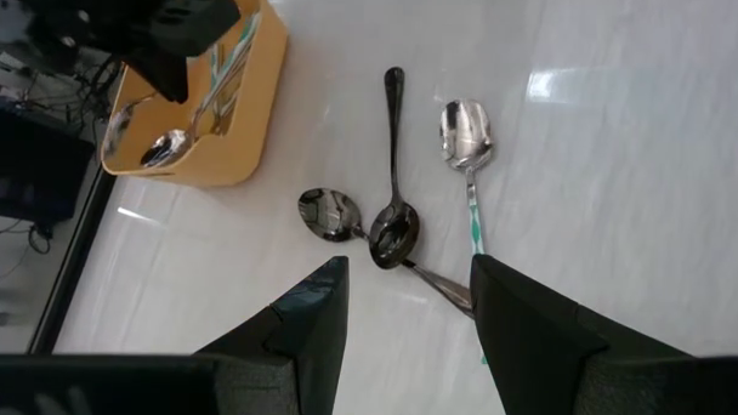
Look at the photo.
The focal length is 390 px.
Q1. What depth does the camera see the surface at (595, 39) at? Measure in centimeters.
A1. The surface at (595, 39) sits about 27 centimeters away.

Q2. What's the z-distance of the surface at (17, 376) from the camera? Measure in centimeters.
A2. Its depth is about 4 centimeters.

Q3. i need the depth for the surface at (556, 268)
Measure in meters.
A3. Looks like 0.24 meters.

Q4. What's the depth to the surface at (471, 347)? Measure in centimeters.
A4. The depth is 25 centimeters.

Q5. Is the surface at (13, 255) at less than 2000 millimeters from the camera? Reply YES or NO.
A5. NO

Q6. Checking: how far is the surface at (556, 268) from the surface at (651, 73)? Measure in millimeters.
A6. Around 136 millimeters.

